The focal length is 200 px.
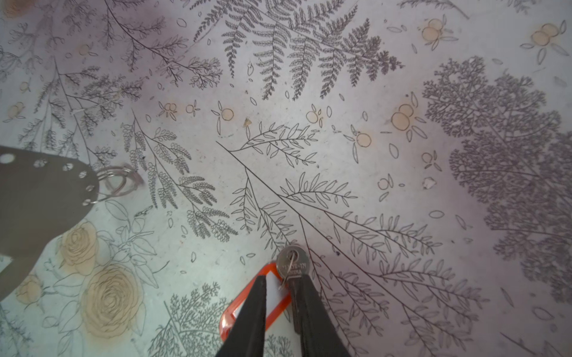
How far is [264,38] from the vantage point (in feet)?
0.465

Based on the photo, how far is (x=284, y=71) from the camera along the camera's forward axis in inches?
5.32

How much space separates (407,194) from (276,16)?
14.2cm

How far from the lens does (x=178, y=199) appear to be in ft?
0.415

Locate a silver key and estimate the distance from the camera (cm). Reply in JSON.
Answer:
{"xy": [290, 262], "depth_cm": 11.1}

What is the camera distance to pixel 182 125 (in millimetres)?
136

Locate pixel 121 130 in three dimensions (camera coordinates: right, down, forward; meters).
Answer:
(-0.113, -0.029, 0.141)

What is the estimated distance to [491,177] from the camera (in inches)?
4.29

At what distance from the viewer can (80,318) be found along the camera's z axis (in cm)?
11.9

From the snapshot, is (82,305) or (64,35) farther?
(64,35)

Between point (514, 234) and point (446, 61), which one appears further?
point (446, 61)

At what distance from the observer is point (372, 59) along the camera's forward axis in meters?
0.130

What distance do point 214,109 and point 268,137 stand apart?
0.138ft

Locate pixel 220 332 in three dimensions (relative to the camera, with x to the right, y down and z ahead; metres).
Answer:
(-0.034, 0.081, 0.110)

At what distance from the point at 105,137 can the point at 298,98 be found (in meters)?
0.138

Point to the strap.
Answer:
(40, 191)

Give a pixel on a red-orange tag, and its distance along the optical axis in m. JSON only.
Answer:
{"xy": [273, 294], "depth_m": 0.110}

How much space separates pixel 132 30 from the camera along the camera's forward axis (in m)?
0.157

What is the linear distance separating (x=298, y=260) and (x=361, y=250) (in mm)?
35
